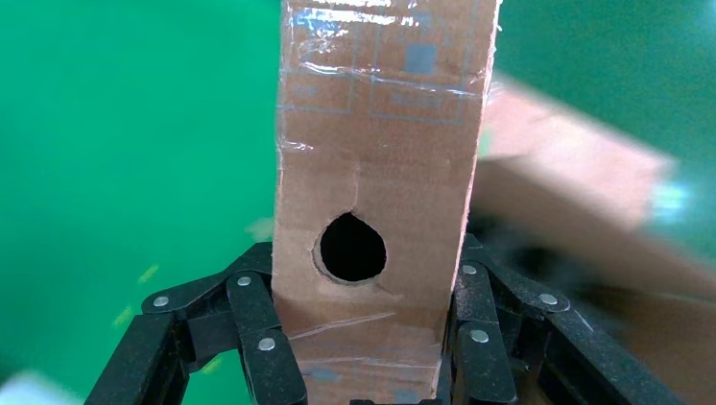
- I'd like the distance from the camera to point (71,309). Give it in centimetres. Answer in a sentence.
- From where the picture was taken, point (71,309) is about 50.9 centimetres away.
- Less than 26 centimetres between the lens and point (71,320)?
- no
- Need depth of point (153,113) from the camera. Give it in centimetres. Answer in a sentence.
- Point (153,113) sits 52.5 centimetres from the camera.
